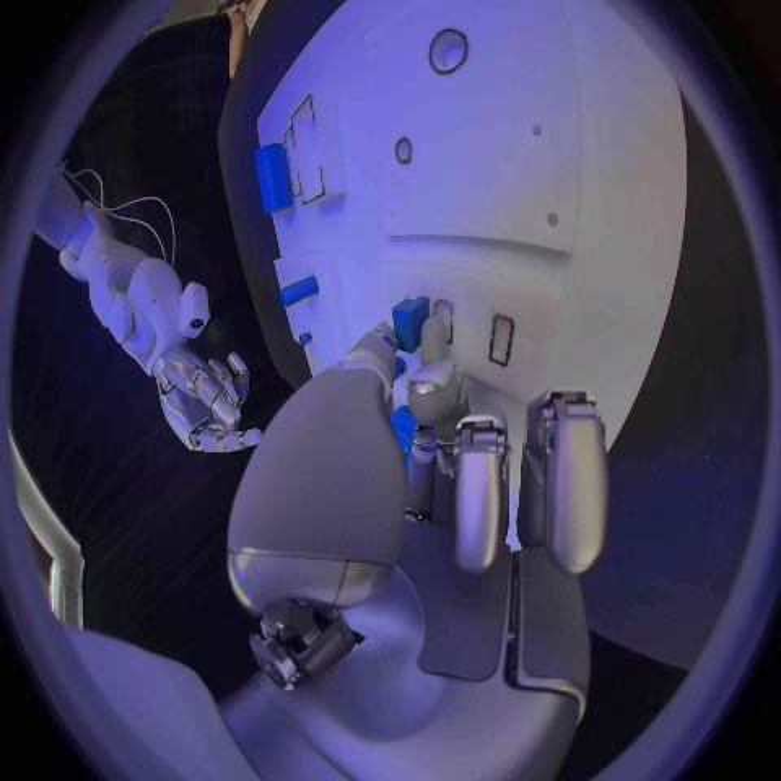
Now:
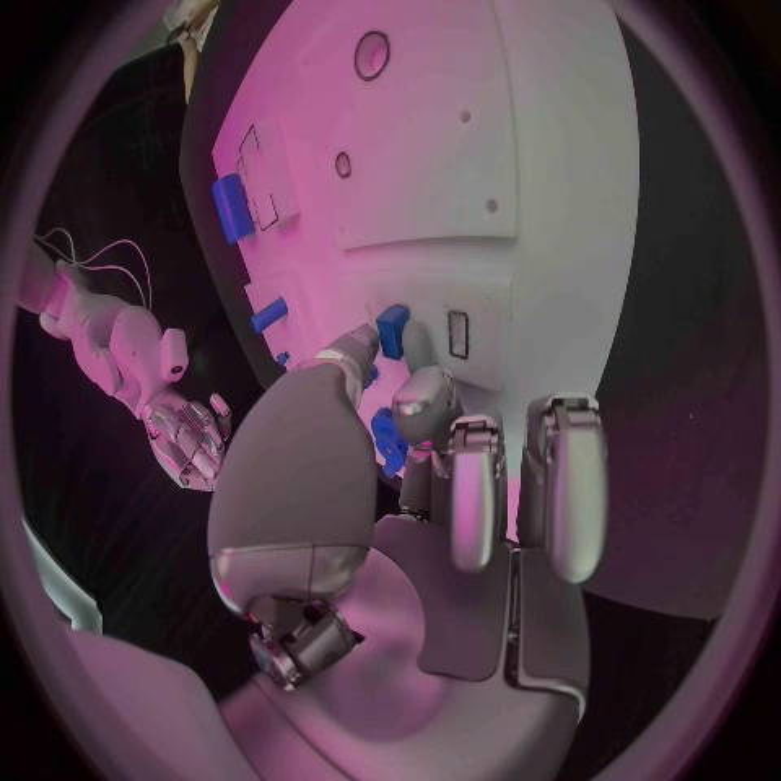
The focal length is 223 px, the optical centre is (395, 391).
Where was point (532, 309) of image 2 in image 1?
[576, 327]
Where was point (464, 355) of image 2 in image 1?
[504, 362]
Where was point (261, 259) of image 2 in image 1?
[296, 235]
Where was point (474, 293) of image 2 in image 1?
[523, 301]
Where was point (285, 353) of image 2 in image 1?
[308, 334]
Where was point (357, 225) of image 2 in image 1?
[410, 213]
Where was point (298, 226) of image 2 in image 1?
[343, 207]
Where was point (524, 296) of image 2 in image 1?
[570, 313]
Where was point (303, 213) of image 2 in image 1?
[350, 194]
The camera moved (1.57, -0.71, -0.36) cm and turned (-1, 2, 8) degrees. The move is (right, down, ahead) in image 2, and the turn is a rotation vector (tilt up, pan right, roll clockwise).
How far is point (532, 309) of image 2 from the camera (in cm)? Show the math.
Same point in image 1: (576, 327)
Lens distortion: too large to triangulate
Estimated depth: about 9.2 cm
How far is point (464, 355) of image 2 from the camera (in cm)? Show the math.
Same point in image 1: (504, 362)
Lens distortion: too large to triangulate
Estimated depth: about 12.3 cm
